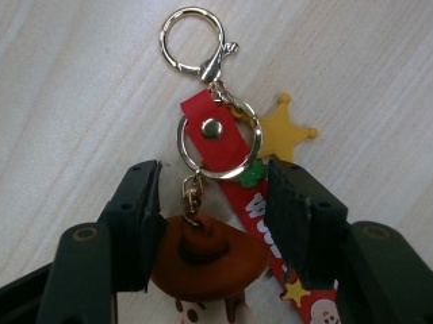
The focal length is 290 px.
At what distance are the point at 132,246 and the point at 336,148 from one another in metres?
0.083

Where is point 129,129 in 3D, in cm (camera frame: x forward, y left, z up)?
(10.1, 3.1, 1.2)

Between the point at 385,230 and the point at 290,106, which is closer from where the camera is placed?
the point at 385,230

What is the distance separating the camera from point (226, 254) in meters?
0.080

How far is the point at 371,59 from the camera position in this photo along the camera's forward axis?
110mm

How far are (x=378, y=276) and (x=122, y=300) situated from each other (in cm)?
9.1

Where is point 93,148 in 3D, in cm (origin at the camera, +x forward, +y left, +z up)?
(10.1, 4.4, 0.5)

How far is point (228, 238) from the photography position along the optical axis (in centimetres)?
8.5

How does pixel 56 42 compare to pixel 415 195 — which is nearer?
pixel 56 42

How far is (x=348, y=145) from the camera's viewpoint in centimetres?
11.3

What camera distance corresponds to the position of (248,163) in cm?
10.2

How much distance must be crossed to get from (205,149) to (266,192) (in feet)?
0.081

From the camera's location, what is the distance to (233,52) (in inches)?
4.08

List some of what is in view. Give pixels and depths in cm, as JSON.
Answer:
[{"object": "desk", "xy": [6, 102], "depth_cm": 9.4}]

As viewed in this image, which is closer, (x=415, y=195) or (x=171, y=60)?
(x=171, y=60)

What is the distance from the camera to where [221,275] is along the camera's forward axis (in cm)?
7.6

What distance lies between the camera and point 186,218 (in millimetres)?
88

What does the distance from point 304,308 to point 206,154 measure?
0.065m
